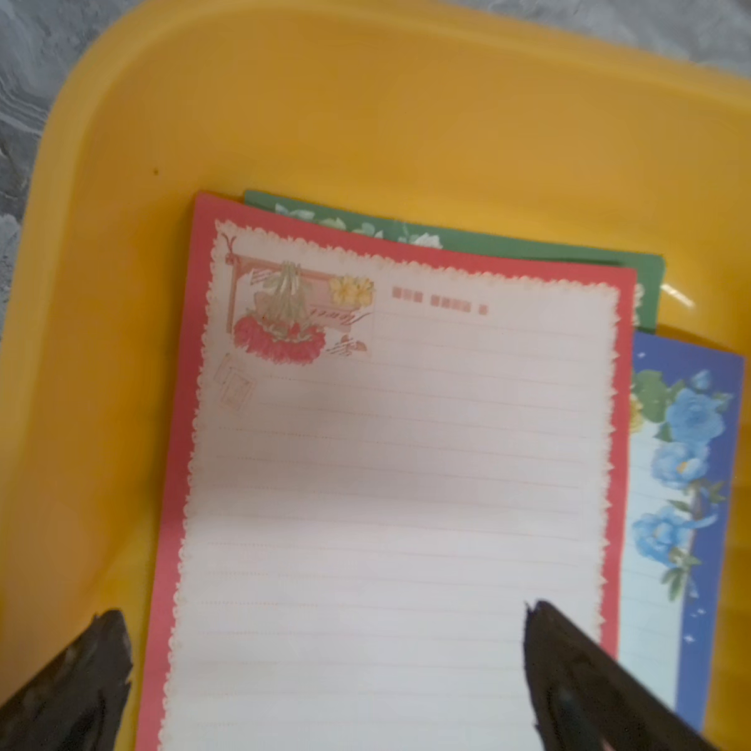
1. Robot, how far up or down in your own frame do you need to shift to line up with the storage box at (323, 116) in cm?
9.8 up
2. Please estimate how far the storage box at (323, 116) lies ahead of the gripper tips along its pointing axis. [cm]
7.5
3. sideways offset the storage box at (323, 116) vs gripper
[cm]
0.1 left
